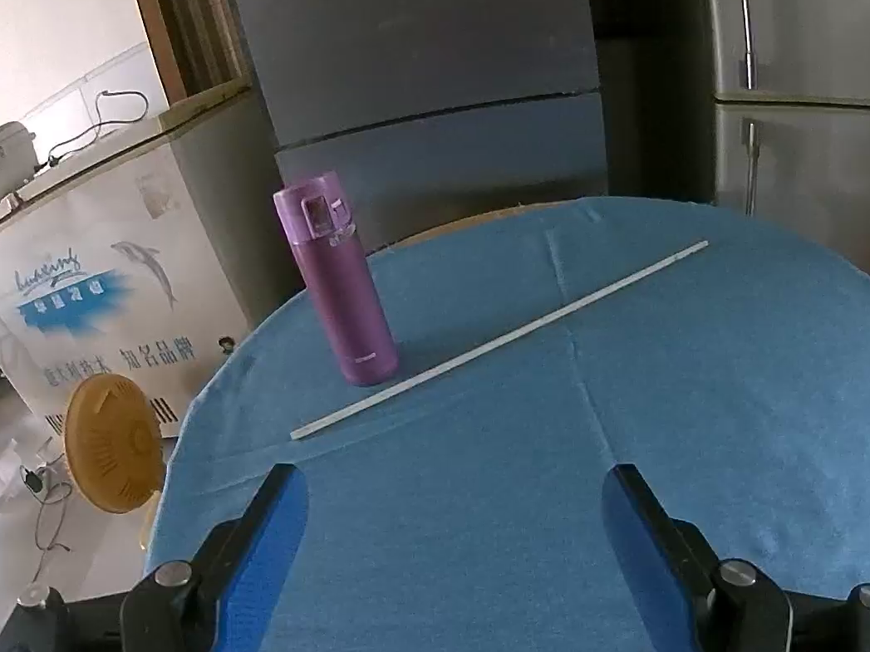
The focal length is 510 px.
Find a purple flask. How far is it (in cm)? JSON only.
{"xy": [311, 209], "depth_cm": 41.3}
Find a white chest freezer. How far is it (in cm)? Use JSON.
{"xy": [140, 254], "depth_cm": 99.1}
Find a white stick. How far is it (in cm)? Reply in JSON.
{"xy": [454, 363], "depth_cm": 53.1}
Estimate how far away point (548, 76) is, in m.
0.736
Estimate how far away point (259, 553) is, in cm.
8.6
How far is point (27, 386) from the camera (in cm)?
124.2
